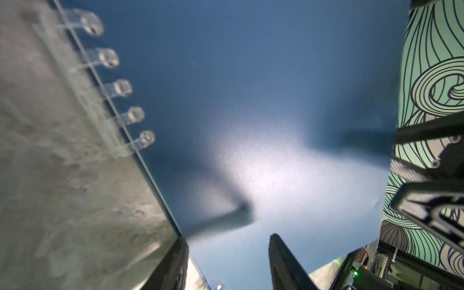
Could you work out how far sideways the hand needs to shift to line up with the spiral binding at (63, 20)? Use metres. Roughly 0.06 metres to the left.
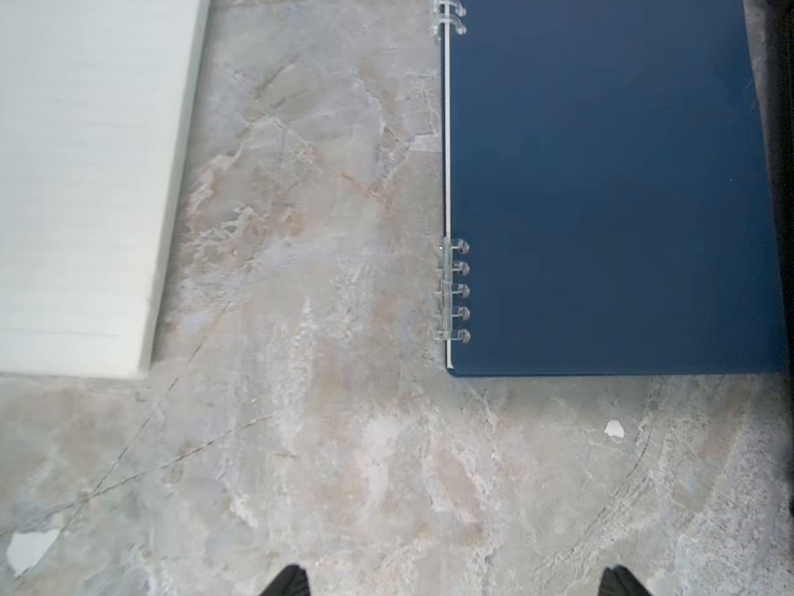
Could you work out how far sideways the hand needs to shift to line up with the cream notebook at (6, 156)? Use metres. Roughly 0.21 metres to the left.
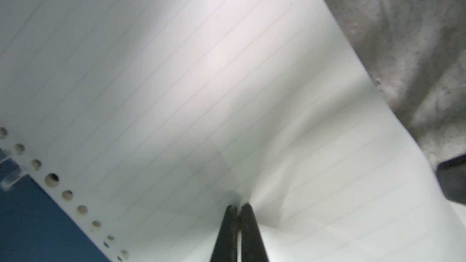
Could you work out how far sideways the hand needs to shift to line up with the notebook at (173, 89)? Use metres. Roughly 0.03 metres to the left.
